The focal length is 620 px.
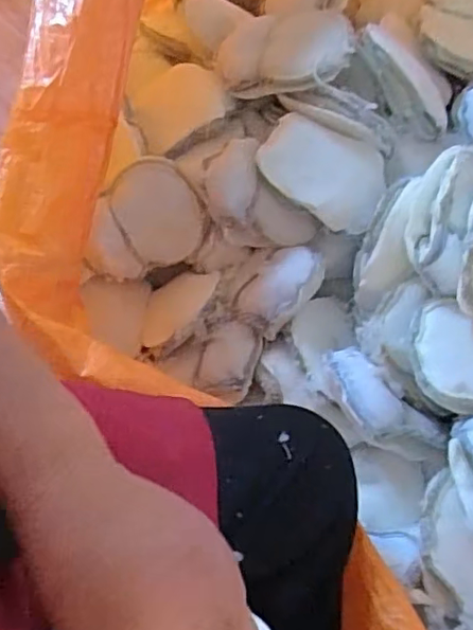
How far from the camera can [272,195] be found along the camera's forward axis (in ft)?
2.579

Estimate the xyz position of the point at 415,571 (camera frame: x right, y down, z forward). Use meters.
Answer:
(0.176, 0.252, 0.615)

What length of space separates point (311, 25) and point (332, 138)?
0.541 ft

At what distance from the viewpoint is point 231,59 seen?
852 millimetres

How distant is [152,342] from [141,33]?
0.499m

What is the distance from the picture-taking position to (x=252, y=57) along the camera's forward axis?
33.21 inches

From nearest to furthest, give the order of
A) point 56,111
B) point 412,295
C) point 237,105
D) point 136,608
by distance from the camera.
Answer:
point 136,608
point 56,111
point 412,295
point 237,105

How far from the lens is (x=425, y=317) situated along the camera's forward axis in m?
0.741

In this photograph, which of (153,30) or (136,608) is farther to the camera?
(153,30)

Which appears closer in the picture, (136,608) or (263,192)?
(136,608)

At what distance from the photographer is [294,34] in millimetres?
810

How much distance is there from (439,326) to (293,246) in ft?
0.687

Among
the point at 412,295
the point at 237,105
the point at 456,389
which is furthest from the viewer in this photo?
the point at 237,105

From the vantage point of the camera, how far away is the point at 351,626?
54.3 cm

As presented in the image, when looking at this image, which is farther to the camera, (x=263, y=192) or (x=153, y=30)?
(x=153, y=30)

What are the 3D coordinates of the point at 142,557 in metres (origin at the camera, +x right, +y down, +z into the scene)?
(-0.039, 0.101, 0.257)

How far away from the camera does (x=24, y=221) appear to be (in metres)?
0.618

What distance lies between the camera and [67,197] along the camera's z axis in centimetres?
62.3

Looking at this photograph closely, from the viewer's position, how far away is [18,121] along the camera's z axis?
609 mm

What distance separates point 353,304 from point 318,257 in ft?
0.257

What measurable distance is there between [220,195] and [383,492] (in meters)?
0.419

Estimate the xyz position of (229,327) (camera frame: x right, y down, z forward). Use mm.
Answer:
(-9, 16, 805)

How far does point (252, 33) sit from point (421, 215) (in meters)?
0.343
